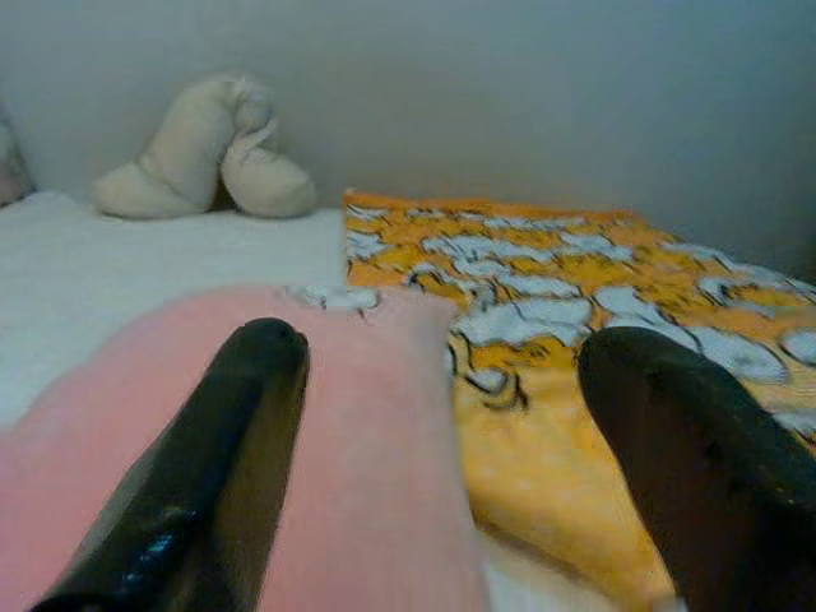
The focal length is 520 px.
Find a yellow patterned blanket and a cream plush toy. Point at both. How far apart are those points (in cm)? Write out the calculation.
Yellow patterned blanket: at (539, 277), depth ≈ 83.6 cm
Cream plush toy: at (219, 126), depth ≈ 111.9 cm
Gap across the image ≈ 70.3 cm
Depth gap = 111.9 - 83.6 = 28.3 cm
Straight-line distance = √(gap across the image² + depth gap²) = √(70.3² + 28.3²) = 75.8 cm
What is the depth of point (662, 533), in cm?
7.9
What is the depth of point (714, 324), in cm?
67.7
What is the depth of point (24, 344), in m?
0.555
